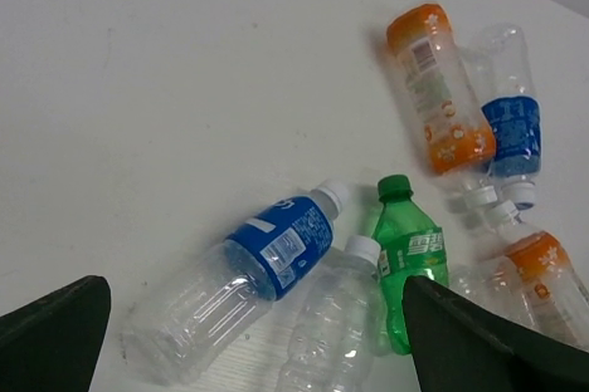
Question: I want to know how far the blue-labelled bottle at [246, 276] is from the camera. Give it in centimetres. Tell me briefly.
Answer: 37.4 cm or so.

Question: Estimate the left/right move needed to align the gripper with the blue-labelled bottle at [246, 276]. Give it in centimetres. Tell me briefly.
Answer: I'd say 1.5 cm left.

